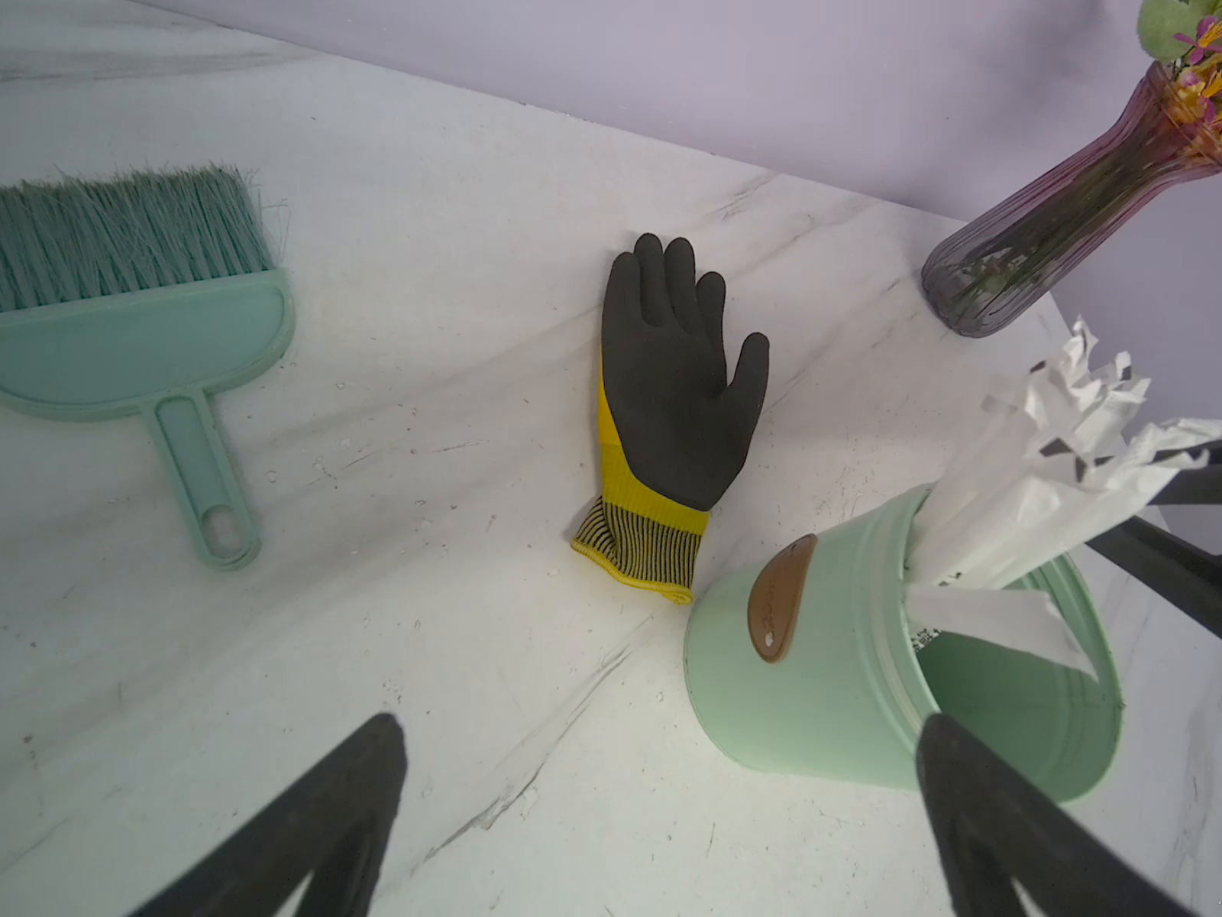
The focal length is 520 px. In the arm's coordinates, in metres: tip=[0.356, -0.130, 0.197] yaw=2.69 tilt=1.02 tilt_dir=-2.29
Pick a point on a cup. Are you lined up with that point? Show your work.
Cup: pixel (819, 705)
Going straight down, the gripper lands at: (516, 745)
Offset right in the image: about 0.095 m
Offset up in the image: about 0.013 m
Image right, in the arm's axes = (cos(yaw), sin(yaw)) = (cos(2.69), sin(2.69)) = (-0.900, 0.436)
Image up, in the arm's axes = (-sin(yaw), cos(yaw)) = (-0.436, -0.900)
Move = offset right * image right + offset up * image up = 0.095 * (-0.900, 0.436) + 0.013 * (-0.436, -0.900) = (-0.091, 0.030) m
Goal = tip + move = (0.356, -0.130) + (-0.091, 0.030) = (0.265, -0.100) m
Distance to move = sqrt((-0.091)^2 + 0.030^2) = 0.096 m
Lined up (within 0.02 m)? 0.096 >= 0.02, so no
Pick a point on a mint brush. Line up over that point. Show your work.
Mint brush: pixel (105, 319)
Going straight down, the gripper lands at: (516, 745)
Offset right in the image: about -0.203 m
Offset up in the image: about 0.157 m
Image right, in the arm's axes = (cos(yaw), sin(yaw)) = (cos(2.69), sin(2.69)) = (-0.900, 0.436)
Image up, in the arm's axes = (-sin(yaw), cos(yaw)) = (-0.436, -0.900)
Move = offset right * image right + offset up * image up = -0.203 * (-0.900, 0.436) + 0.157 * (-0.436, -0.900) = (0.114, -0.230) m
Goal = tip + move = (0.356, -0.130) + (0.114, -0.230) = (0.470, -0.360) m
Distance to move = sqrt(0.114^2 + (-0.230)^2) = 0.257 m
Lined up to begin with (within 0.02 m)? 0.257 >= 0.02, so no
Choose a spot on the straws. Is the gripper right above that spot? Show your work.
Straws: pixel (1042, 477)
Going straight down, the gripper lands at: (516, 745)
Offset right in the image: about 0.078 m
Offset up in the image: about 0.050 m
Image right, in the arm's axes = (cos(yaw), sin(yaw)) = (cos(2.69), sin(2.69)) = (-0.900, 0.436)
Image up, in the arm's axes = (-sin(yaw), cos(yaw)) = (-0.436, -0.900)
Move = offset right * image right + offset up * image up = 0.078 * (-0.900, 0.436) + 0.050 * (-0.436, -0.900) = (-0.092, -0.011) m
Goal = tip + move = (0.356, -0.130) + (-0.092, -0.011) = (0.264, -0.141) m
Distance to move = sqrt((-0.092)^2 + (-0.011)^2) = 0.093 m
Lined up (within 0.02 m)? 0.093 >= 0.02, so no
